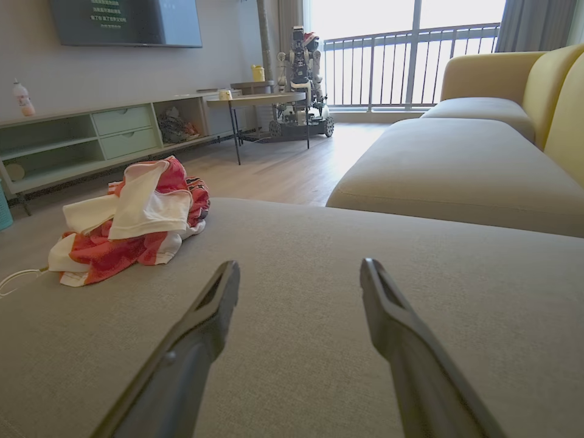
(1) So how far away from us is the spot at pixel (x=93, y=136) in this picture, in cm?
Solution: 195.8cm, roughly.
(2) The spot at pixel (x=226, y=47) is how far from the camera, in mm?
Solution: I'd estimate 3266mm.
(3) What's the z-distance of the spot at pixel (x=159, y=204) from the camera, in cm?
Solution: It's about 41.3cm away.
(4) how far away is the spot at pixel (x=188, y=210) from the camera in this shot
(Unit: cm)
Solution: Roughly 46.6cm.
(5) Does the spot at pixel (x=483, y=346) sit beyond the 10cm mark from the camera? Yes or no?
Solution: Yes
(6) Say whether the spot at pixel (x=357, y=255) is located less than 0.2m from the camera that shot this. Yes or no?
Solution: No
